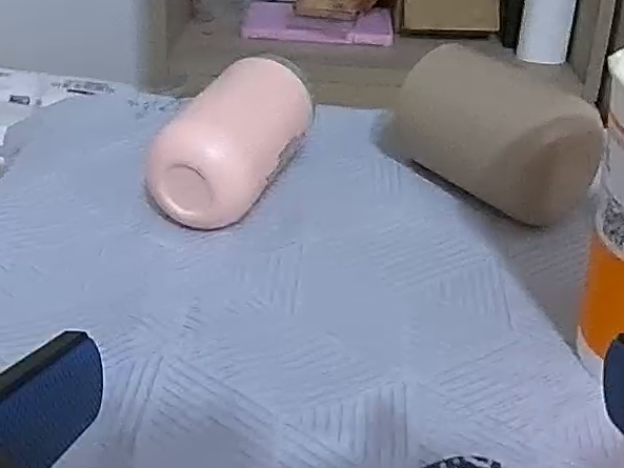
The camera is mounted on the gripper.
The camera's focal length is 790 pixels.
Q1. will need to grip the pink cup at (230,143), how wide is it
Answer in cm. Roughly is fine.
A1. 6 cm.

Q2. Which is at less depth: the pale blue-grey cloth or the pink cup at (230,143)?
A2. The pale blue-grey cloth.

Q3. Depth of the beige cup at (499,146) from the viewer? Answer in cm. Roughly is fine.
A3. 41 cm.

